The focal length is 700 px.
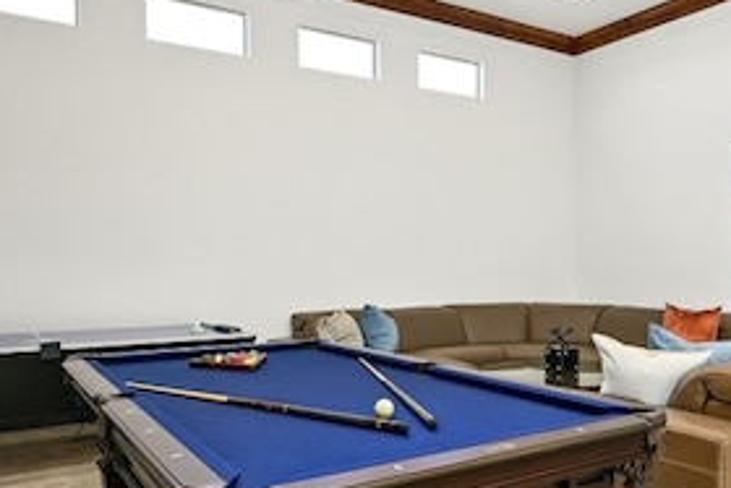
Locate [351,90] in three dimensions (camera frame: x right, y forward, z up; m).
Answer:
(-0.09, 6.43, 1.38)

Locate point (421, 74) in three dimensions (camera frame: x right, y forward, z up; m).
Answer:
(0.59, 6.91, 1.65)

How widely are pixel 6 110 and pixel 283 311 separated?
2.45 metres

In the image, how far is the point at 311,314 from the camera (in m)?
5.82

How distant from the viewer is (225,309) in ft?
18.8

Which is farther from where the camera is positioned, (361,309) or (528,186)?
(528,186)

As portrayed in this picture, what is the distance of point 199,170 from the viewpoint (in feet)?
18.7

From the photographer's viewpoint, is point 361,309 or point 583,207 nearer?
point 361,309

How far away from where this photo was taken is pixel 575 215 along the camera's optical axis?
776cm

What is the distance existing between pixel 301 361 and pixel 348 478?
1958 millimetres

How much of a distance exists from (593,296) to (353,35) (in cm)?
371

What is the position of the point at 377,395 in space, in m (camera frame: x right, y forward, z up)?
(0.05, 2.41, -0.53)

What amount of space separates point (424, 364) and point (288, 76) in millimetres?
3915

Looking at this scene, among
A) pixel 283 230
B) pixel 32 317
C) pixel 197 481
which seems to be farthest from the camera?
pixel 283 230

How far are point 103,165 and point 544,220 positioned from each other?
4485 mm

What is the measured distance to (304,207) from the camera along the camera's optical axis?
6.14 metres

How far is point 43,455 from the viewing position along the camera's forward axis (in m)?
4.49

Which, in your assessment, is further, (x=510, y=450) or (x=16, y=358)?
(x=16, y=358)

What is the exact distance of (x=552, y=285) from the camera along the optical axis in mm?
7562

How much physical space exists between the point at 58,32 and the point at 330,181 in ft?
7.58

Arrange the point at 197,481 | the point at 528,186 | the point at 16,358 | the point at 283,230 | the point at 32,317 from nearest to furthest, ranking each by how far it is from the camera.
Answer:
1. the point at 197,481
2. the point at 16,358
3. the point at 32,317
4. the point at 283,230
5. the point at 528,186

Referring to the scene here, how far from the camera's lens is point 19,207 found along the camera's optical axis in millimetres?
5055

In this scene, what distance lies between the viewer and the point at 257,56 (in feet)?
19.6
